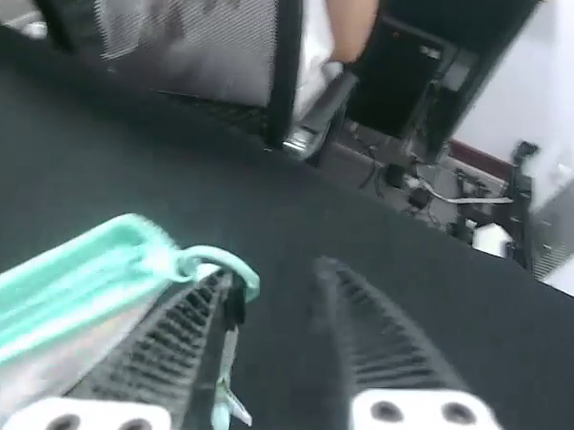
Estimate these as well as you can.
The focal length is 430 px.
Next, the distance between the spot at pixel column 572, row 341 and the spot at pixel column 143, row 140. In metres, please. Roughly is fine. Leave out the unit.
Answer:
0.43
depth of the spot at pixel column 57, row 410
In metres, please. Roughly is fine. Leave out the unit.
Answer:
0.08
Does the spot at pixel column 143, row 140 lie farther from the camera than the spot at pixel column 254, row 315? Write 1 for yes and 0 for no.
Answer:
1
